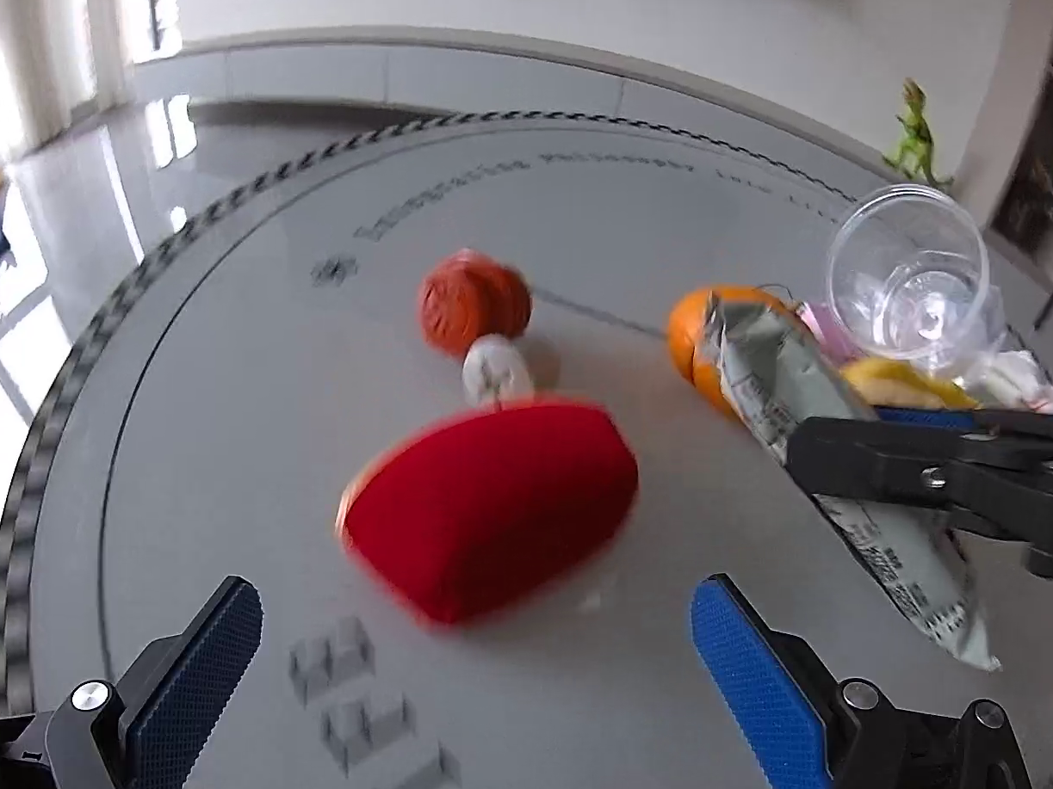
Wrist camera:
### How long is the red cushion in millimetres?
79 millimeters

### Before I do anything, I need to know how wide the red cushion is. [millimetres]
54 millimeters

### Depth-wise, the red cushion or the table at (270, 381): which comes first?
the red cushion

